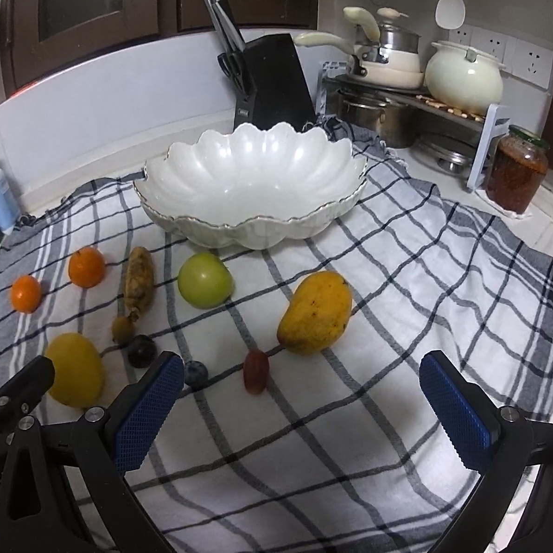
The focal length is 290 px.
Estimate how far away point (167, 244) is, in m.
0.314
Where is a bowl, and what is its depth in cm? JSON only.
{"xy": [251, 192], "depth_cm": 38.9}
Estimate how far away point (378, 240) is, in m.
0.327
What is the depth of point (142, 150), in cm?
48.7
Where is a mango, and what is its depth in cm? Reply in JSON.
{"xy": [314, 313], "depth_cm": 21.2}
